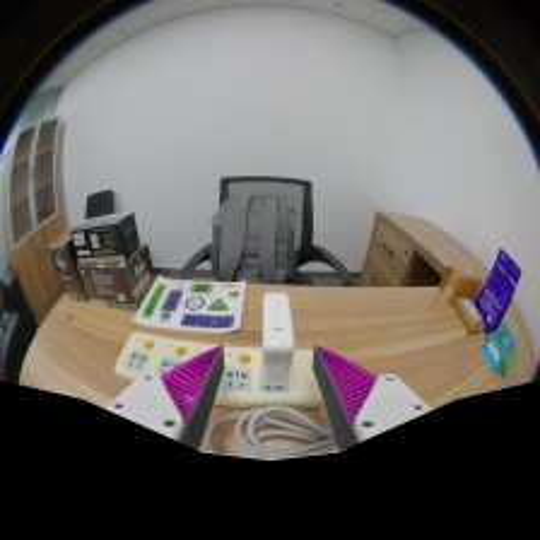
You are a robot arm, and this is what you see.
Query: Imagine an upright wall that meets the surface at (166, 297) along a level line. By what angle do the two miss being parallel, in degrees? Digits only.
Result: 86
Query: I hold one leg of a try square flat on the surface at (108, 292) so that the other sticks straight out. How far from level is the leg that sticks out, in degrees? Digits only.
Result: 4
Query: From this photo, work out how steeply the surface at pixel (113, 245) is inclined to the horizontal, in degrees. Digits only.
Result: 84
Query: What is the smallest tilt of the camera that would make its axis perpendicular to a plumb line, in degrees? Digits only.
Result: 32
